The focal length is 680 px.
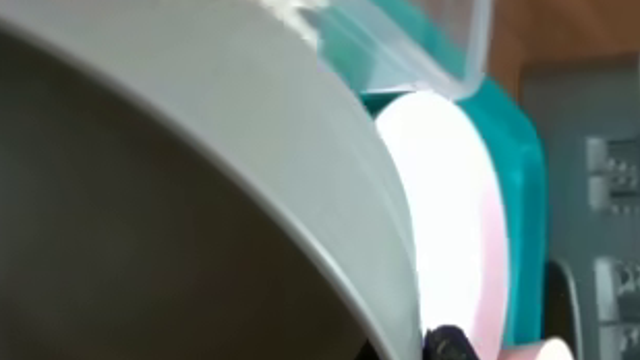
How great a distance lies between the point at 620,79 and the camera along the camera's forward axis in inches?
19.85

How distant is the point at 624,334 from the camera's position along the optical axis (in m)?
0.500

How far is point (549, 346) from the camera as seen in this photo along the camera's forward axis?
0.422m

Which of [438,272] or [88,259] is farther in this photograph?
[438,272]

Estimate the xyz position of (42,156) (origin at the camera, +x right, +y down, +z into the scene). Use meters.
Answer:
(-0.053, -0.005, 0.138)

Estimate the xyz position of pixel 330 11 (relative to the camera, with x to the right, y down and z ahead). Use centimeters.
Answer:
(0.3, -4.7, 18.6)

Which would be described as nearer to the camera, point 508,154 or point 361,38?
point 361,38

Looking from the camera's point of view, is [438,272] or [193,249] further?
[438,272]

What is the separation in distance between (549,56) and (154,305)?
0.544 m

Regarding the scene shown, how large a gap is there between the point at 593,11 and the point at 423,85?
2.020ft

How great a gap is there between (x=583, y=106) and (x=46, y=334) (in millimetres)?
469

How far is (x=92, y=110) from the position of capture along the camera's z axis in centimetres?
13.1

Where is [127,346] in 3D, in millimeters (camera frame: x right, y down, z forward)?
(-39, 34, 149)

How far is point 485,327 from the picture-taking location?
0.425 metres

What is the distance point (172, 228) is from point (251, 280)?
1.9 centimetres

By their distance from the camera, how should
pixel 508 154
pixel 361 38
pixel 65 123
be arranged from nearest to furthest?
pixel 65 123 → pixel 361 38 → pixel 508 154

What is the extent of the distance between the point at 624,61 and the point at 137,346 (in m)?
0.473

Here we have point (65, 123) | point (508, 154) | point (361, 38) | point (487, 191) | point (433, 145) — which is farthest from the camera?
point (508, 154)

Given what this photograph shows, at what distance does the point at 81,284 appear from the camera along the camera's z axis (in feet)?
0.485

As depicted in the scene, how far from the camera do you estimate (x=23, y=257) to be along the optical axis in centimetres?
14.4

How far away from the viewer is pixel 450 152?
1.339ft

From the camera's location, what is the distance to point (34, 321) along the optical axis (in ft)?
0.480

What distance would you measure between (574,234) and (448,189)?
16.3 centimetres
